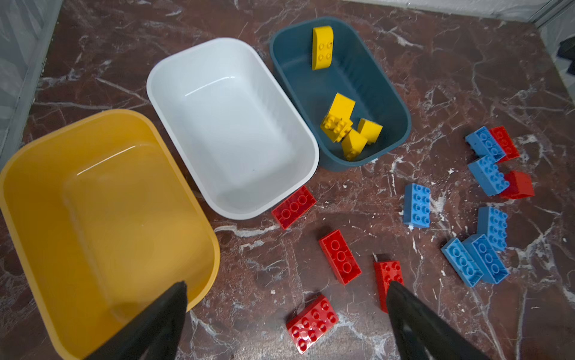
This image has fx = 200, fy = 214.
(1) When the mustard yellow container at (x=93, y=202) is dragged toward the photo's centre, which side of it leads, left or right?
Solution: right
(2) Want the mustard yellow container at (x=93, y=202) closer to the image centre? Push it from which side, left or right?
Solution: left
